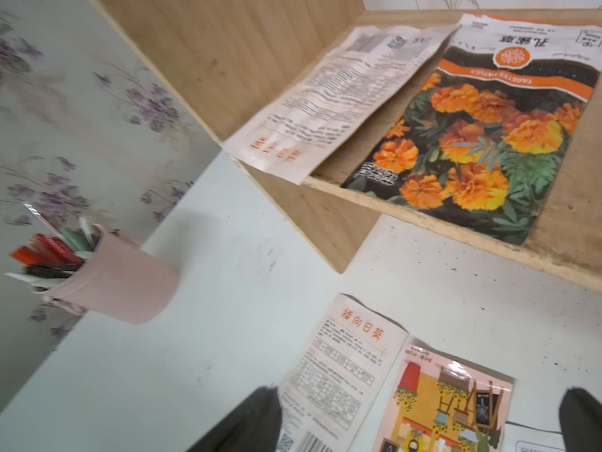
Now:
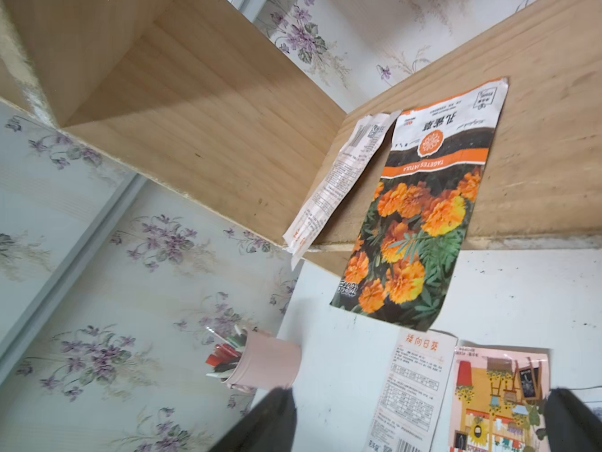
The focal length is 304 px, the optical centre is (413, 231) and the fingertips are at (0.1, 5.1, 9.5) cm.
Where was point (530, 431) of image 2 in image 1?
out of view
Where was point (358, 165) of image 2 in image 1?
[383, 72]
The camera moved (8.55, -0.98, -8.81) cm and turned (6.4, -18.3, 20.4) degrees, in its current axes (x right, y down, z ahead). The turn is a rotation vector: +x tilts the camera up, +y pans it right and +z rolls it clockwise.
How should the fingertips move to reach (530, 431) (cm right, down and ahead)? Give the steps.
Match in image 1: out of view, so can't triangulate
Depth by eye ≈ 29.7 cm
Right of the camera ≈ 11.5 cm
Down from the camera ≈ 18.2 cm
From the fingertips = (right, down, depth) - fingertips = (11.5, 18.2, 29.7) - (0.1, 5.1, 9.5) = (11.4, 13.1, 20.2) cm
Would the fingertips close on that exact spot? no
